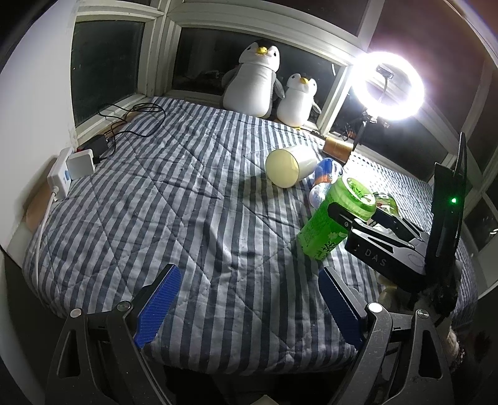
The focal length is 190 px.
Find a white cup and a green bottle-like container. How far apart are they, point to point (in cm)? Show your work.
White cup: pixel (289, 165), depth ~ 32.3 cm
Green bottle-like container: pixel (322, 234), depth ~ 23.6 cm
Gap across the image ~ 11.3 cm
Depth gap = 32.3 - 23.6 = 8.7 cm
Straight-line distance = sqrt(gap across the image**2 + depth gap**2) = sqrt(11.3**2 + 8.7**2) = 14.3 cm
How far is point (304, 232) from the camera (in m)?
0.266
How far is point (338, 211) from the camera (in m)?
0.193
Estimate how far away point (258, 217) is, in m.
0.291
